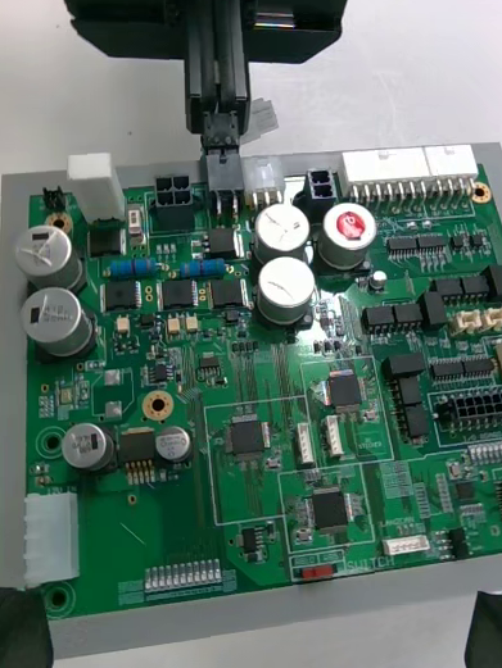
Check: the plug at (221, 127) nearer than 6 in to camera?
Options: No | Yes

No

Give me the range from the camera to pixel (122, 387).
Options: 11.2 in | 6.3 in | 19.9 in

6.3 in

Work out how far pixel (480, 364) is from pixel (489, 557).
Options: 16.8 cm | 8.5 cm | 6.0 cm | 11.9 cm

6.0 cm

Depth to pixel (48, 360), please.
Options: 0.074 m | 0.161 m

0.161 m

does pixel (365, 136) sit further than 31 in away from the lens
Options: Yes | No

No

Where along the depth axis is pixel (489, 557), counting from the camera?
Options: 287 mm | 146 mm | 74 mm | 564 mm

146 mm

